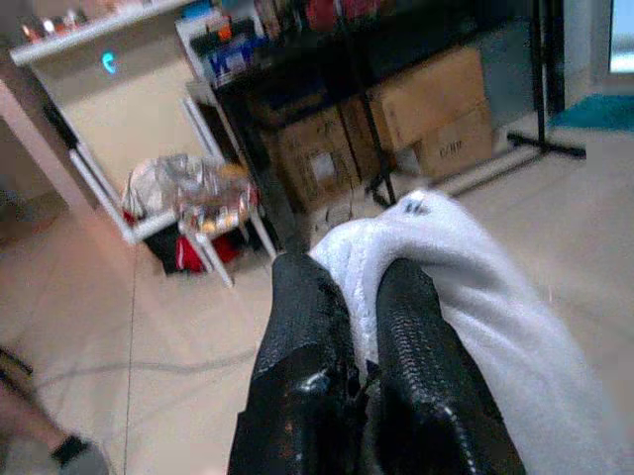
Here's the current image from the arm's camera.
### is the pillow at x=476, y=286 more distant from the lens than the point at x=355, y=293
(Y/N)
Y

### Based on this photo, what's the distance between the point at x=375, y=135 and the pillow at x=476, y=286?
~129.2 centimetres

### Say the depth of the point at x=19, y=416.
~99.5 centimetres

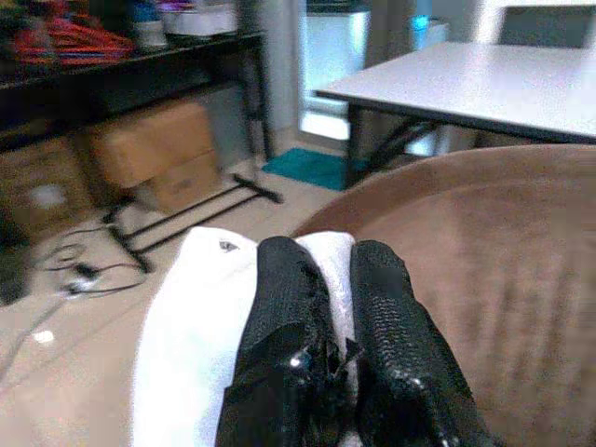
### is the point at x=567, y=282 more distant from the lens than the white fabric at x=340, y=271
(Y/N)
Y

### Based on this photo, what's the distance between the point at x=335, y=259 and the white fabric at x=340, y=271?
~0.3 centimetres

### Say the depth of the point at x=335, y=259.
~8.2 centimetres

